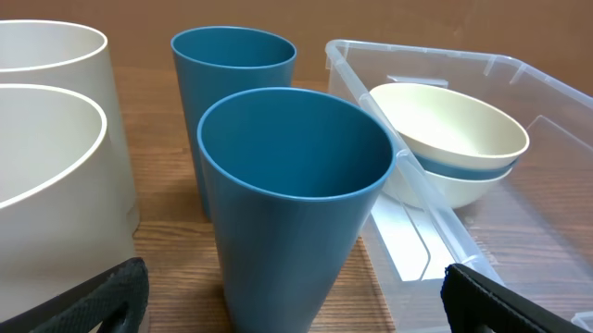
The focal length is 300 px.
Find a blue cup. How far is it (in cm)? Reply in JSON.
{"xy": [297, 152], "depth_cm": 19.8}
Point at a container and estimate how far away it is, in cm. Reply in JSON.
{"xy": [520, 235], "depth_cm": 33.5}
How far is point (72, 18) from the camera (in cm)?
50.0
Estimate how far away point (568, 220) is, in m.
0.340
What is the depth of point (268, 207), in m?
0.117
